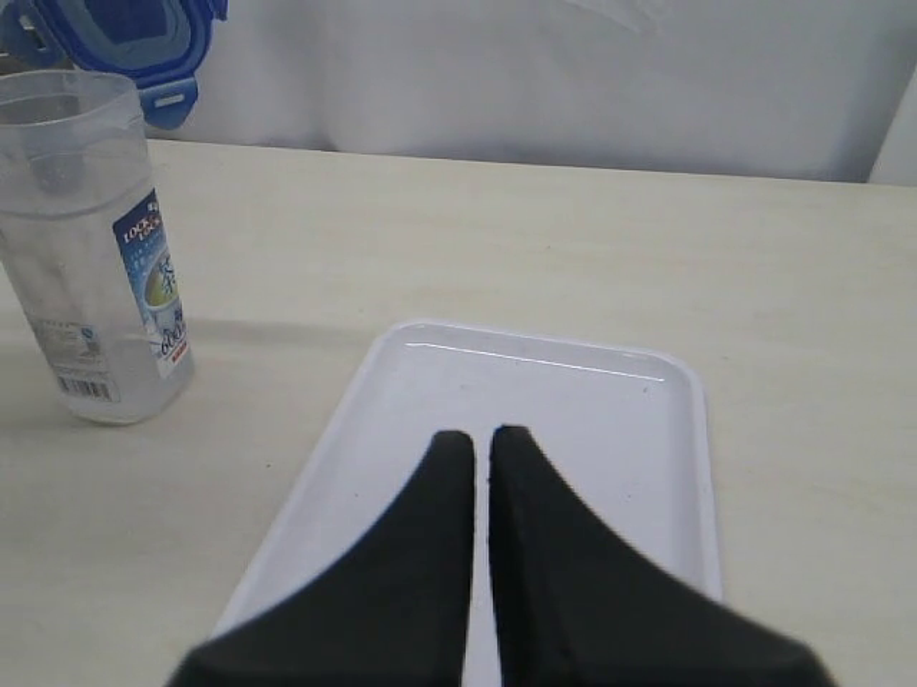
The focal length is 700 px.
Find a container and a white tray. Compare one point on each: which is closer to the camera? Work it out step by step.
Container: at (83, 251), depth: about 33.2 cm
White tray: at (616, 415), depth: about 41.6 cm
Compare the depths: 33.2 < 41.6
Answer: container
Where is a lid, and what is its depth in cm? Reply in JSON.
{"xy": [154, 42], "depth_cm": 32.3}
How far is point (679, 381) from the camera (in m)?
0.433
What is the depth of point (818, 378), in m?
0.450
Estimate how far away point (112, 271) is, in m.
0.346
